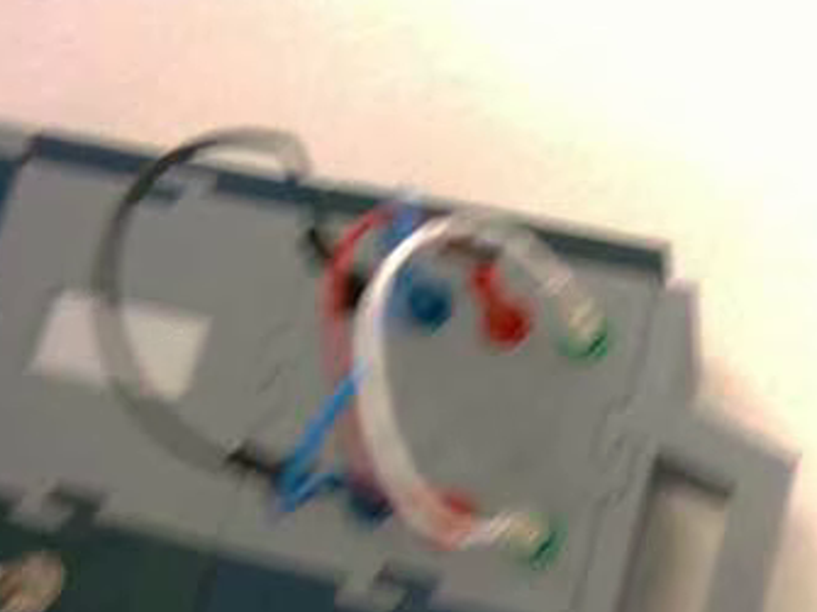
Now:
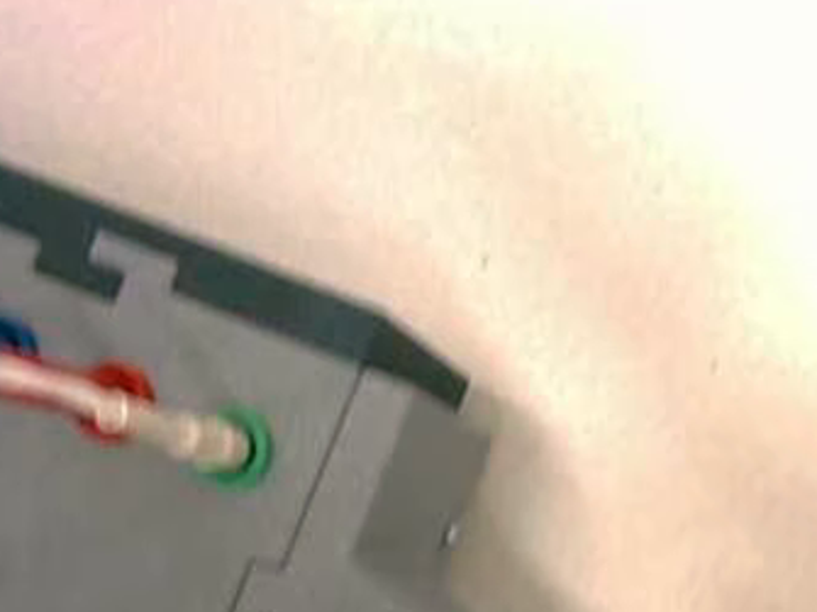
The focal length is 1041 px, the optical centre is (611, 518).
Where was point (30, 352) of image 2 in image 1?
[451, 300]
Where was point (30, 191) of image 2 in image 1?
[435, 211]
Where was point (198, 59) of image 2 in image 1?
[454, 168]
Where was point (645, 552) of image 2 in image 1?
out of view
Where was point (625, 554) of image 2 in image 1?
[805, 450]
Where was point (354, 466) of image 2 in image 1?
[664, 338]
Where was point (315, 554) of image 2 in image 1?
[648, 394]
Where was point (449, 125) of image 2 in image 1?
[634, 184]
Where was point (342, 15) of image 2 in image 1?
[549, 126]
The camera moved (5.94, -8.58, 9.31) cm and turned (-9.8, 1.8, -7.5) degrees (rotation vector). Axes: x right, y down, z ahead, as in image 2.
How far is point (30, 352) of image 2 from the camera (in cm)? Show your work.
Same point in image 1: (451, 300)
Lens distortion: small
Corrected for the turn = (451, 300) rotated by (9.8, -1.8, 7.5) degrees = (451, 81)
Shift in x = 451 - 30 = 421 px
Pixels from centre = 451 - 611 = -160 px
Depth = (focal length * move right - pixels from centre * move ahead) / shift = (1041 * 5.94 - (-160) * 9.31) / 421 = (6183.54 - (-1489.6)) / 421 = 7673.14 / 421 = 18.2 cm
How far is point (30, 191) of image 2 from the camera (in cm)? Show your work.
Same point in image 1: (435, 211)
Lens distortion: small
Corrected for the turn = (435, 211) rotated by (9.8, -1.8, 7.5) degrees = (445, -22)
Shift in x = 445 - 30 = 415 px
Pixels from centre = 445 - 611 = -166 px
Depth = (focal length * move right - pixels from centre * move ahead) / shift = (1041 * 5.94 - (-166) * 9.31) / 415 = (6183.54 - (-1545.46)) / 415 = 7729 / 415 = 18.6 cm
